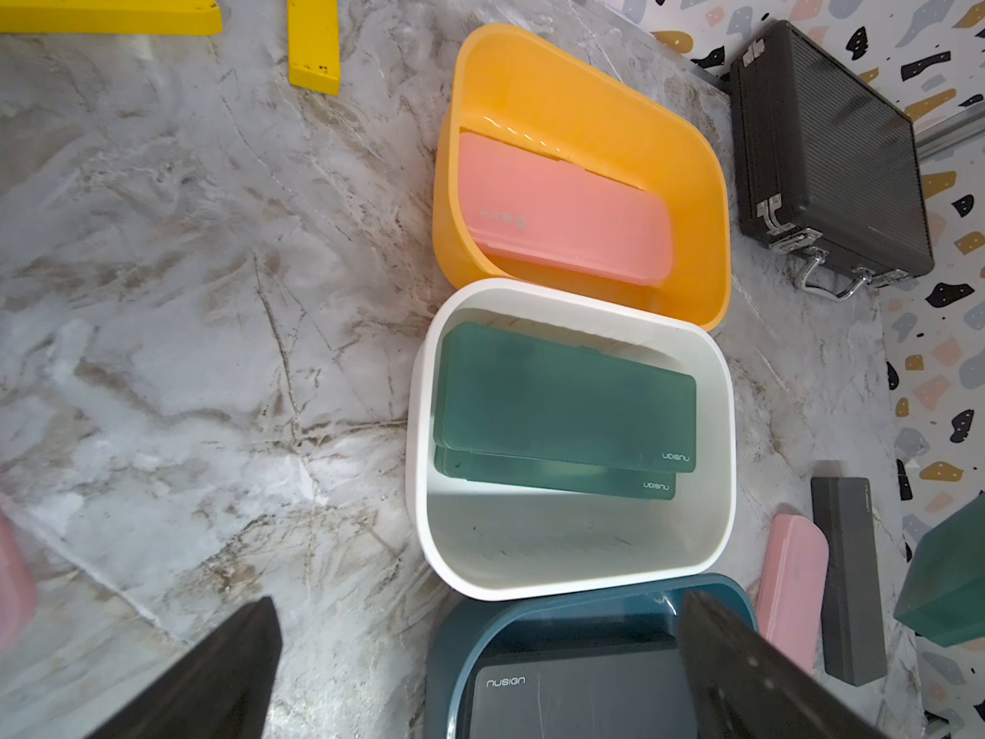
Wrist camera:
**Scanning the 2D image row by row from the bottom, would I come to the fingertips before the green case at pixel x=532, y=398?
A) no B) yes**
B

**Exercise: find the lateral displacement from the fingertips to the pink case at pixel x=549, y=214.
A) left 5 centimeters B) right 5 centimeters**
B

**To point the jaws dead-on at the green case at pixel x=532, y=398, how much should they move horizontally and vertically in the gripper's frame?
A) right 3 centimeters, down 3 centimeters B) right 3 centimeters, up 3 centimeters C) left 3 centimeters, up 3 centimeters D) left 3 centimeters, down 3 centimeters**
A

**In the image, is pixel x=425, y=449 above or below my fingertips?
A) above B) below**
A

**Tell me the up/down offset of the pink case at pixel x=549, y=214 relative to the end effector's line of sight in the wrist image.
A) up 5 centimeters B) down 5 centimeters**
A

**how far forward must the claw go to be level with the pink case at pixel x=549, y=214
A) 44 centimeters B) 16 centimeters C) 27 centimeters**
C

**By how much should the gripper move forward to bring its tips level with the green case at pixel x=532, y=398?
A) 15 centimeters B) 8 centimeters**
A

